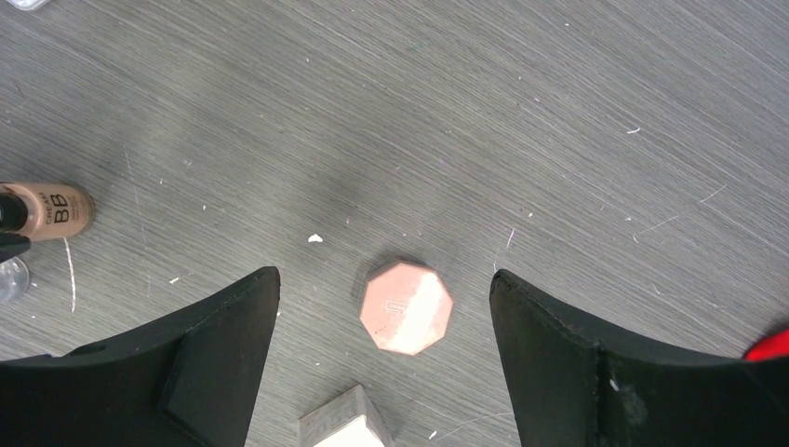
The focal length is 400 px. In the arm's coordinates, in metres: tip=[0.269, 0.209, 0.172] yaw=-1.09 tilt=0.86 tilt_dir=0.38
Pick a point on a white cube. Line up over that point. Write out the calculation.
White cube: pixel (343, 424)
Spot straight below the gripper: (360, 249)
Offset right in the picture ≈ -0.014 m
Offset up in the picture ≈ -0.115 m
Picture right, in the arm's axes = (cos(yaw), sin(yaw)) = (cos(-1.09), sin(-1.09)) = (0.462, -0.887)
Picture up, in the arm's axes = (-sin(yaw), cos(yaw)) = (0.887, 0.462)
Move = offset right × picture right + offset up × picture up = -0.014 × (0.462, -0.887) + (-0.115) × (0.887, 0.462) = (-0.108, -0.041) m
Target = tip + move = (0.269, 0.209) + (-0.108, -0.041) = (0.161, 0.168) m
Distance to move = √((-0.108)² + (-0.041)²) = 0.116 m
Lined up before the move (within 0.02 m)? 0.116 ≥ 0.02, so no
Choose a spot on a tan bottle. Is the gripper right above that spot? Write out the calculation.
Tan bottle: pixel (45, 209)
Spot straight below the gripper: (360, 249)
Offset right in the picture ≈ -0.192 m
Offset up in the picture ≈ 0.028 m
Picture right, in the arm's axes = (cos(yaw), sin(yaw)) = (cos(-1.09), sin(-1.09)) = (0.462, -0.887)
Picture up, in the arm's axes = (-sin(yaw), cos(yaw)) = (0.887, 0.462)
Move = offset right × picture right + offset up × picture up = -0.192 × (0.462, -0.887) + 0.028 × (0.887, 0.462) = (-0.064, 0.183) m
Target = tip + move = (0.269, 0.209) + (-0.064, 0.183) = (0.205, 0.392) m
Distance to move = √((-0.064)² + 0.183²) = 0.194 m
Lined up (within 0.02 m)? 0.194 ≥ 0.02, so no
